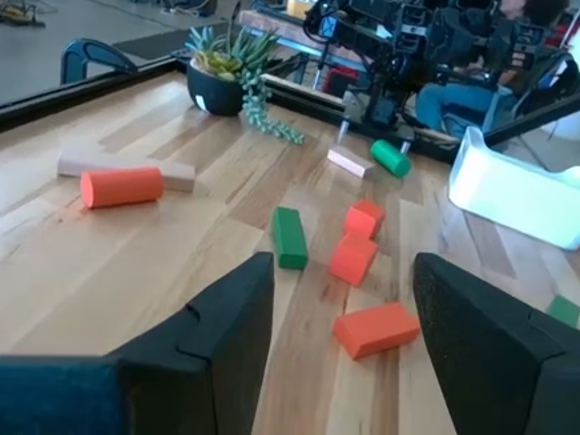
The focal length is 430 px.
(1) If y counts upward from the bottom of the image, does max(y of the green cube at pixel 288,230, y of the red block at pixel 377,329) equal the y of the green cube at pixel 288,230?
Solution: yes
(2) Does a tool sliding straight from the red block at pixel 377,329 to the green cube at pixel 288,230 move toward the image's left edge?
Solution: yes
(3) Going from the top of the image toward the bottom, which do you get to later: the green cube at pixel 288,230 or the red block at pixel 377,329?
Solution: the red block
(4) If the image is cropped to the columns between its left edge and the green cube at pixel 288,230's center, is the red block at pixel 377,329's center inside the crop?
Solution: no
